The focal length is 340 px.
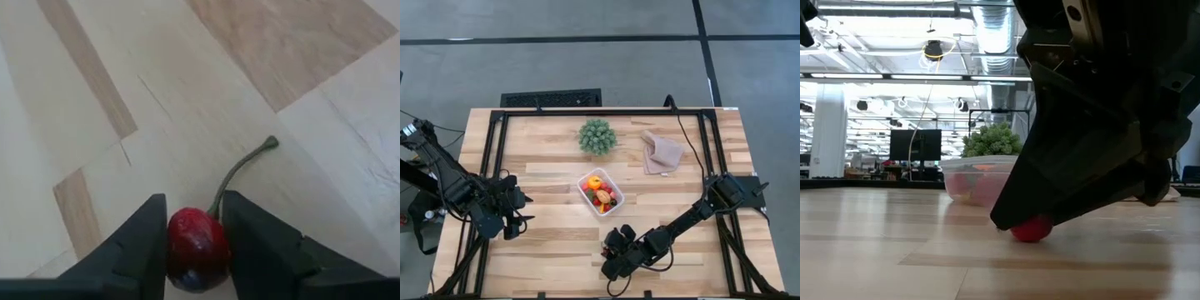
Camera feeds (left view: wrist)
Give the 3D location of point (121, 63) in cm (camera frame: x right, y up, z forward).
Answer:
(-2.9, 3.2, 12.4)

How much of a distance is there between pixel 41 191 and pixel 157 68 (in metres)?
0.06

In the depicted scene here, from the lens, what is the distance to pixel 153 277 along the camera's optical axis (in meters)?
0.07

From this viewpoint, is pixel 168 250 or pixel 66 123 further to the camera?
pixel 66 123

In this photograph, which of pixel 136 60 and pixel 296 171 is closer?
pixel 296 171

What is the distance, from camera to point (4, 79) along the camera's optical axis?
0.14 m

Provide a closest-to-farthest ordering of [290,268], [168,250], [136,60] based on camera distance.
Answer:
[290,268] → [168,250] → [136,60]

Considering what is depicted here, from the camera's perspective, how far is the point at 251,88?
10.8 centimetres

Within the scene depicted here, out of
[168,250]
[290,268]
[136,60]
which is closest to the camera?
[290,268]

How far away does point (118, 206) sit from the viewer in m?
0.11

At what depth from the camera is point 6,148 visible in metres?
0.13

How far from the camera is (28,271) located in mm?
111

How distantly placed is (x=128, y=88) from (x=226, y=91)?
36 mm

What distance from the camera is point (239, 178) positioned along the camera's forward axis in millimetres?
102

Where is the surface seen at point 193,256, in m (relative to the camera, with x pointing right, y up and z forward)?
(-0.002, -0.028, 0.091)

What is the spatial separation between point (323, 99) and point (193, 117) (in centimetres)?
3.9

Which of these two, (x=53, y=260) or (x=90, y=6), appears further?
(x=90, y=6)

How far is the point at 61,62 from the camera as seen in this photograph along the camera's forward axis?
0.13 metres

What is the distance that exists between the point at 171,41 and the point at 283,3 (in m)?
0.04

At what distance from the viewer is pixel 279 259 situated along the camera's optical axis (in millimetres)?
67

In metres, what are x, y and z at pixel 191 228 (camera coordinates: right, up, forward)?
(-0.003, -0.021, 0.094)

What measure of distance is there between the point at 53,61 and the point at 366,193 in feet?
0.39

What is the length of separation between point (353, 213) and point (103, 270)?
2.59 inches
